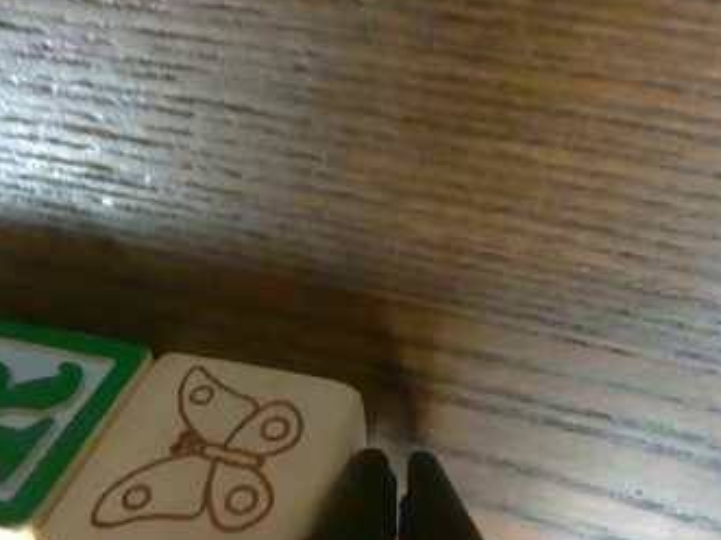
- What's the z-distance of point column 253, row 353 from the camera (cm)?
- That's 9.7 centimetres.
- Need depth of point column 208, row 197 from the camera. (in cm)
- That's 8.3 centimetres.
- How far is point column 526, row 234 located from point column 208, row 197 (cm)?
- Straight line: 3.7 centimetres.
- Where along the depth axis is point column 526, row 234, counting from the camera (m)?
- That's 0.075 metres.
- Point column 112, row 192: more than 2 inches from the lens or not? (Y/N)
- Y
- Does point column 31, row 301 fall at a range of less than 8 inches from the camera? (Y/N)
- Y
